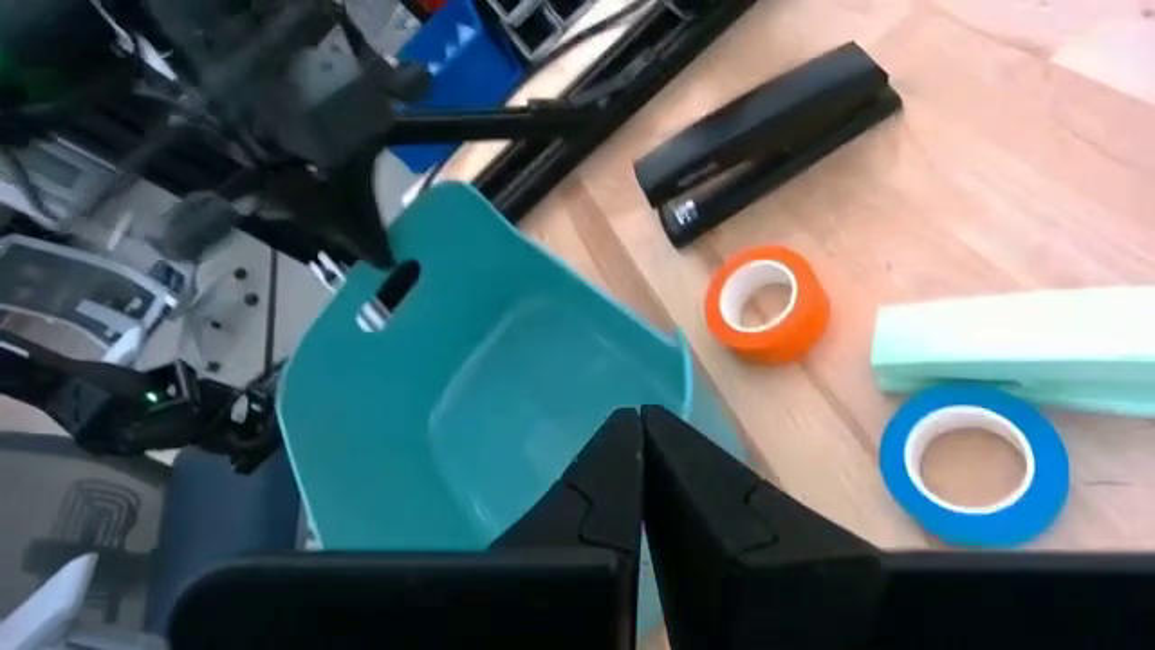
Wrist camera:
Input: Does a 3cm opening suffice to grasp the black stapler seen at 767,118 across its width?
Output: No.
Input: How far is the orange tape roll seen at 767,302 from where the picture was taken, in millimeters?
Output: 334mm.
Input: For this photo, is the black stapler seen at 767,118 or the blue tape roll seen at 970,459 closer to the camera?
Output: The blue tape roll.
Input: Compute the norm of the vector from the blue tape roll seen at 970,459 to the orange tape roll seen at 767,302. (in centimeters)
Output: 12.8cm.
